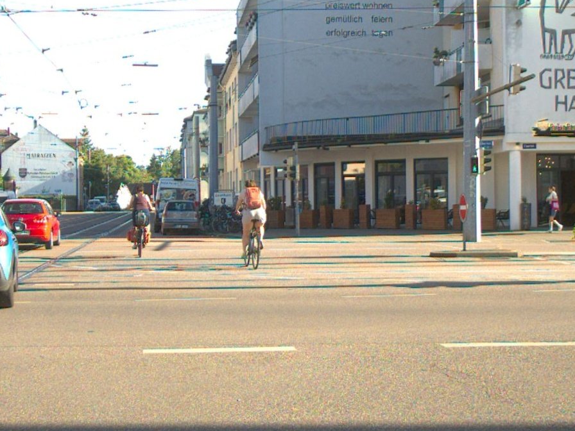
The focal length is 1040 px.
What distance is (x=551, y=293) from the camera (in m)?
15.2

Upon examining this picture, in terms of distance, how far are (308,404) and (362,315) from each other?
5457 mm

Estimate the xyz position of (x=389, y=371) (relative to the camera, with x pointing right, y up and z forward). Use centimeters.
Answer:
(87, -127, 896)

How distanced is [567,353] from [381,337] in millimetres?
1936

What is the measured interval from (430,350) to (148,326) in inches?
137

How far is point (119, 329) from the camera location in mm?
11547

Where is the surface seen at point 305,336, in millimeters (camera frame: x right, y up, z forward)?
(194, -1223, 11077)

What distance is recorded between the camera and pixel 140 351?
9929 millimetres

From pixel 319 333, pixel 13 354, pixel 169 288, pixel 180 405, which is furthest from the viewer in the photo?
pixel 169 288

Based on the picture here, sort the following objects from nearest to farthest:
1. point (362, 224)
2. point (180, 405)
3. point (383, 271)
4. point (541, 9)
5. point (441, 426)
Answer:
point (441, 426) → point (180, 405) → point (383, 271) → point (541, 9) → point (362, 224)

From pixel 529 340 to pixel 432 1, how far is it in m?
44.2

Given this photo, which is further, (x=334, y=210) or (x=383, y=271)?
(x=334, y=210)

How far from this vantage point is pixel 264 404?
7.43 m

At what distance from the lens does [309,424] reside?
685 cm

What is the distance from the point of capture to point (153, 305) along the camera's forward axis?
14133 mm

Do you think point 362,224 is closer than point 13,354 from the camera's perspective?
No

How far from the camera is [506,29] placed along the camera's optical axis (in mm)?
41456

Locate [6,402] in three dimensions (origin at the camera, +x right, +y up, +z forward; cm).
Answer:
(-203, -129, 744)

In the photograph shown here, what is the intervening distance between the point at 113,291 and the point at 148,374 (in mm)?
7631

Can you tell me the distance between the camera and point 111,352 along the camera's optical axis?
9848 millimetres

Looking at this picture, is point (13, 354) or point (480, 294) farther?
point (480, 294)

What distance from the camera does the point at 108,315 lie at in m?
12.9

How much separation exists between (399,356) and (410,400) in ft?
6.89
